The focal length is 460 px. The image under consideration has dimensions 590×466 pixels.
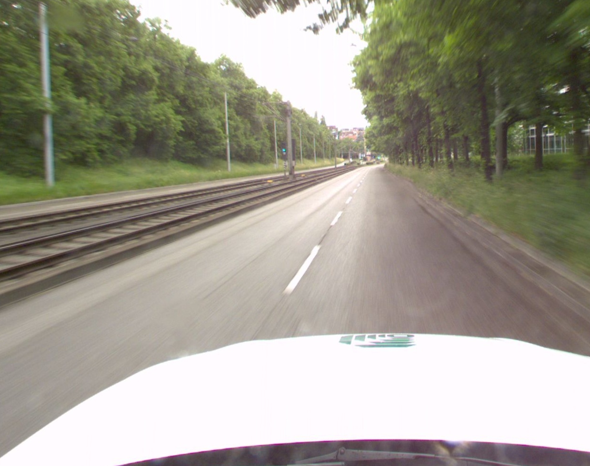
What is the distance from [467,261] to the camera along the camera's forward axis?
7.01m

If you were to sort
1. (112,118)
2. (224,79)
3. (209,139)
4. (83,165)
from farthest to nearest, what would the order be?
(224,79) > (209,139) > (112,118) > (83,165)

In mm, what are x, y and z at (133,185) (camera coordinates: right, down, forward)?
(-11745, -3670, 36848)

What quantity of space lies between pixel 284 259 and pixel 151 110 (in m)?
38.4

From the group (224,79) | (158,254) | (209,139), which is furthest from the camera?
(224,79)

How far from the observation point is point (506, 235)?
805cm

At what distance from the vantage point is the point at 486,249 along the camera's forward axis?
7.62 meters

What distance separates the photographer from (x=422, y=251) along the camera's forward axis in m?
7.70

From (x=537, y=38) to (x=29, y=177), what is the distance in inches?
1203

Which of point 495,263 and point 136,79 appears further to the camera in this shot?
point 136,79

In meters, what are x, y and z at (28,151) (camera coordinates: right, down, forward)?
(-15.55, -4.99, 30.11)

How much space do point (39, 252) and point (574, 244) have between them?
9270 millimetres

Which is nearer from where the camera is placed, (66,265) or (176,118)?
(66,265)

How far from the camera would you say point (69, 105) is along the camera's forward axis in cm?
3150

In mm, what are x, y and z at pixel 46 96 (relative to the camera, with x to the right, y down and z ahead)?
(-14413, -8109, 29088)

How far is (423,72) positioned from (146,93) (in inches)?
1333

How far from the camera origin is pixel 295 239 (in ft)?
31.4

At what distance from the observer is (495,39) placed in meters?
6.92

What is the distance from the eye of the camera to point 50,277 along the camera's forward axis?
675 centimetres

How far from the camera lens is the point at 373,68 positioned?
13743 mm

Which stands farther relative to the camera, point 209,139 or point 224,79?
point 224,79

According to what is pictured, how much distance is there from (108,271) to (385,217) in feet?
23.4

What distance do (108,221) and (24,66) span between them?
20.5m
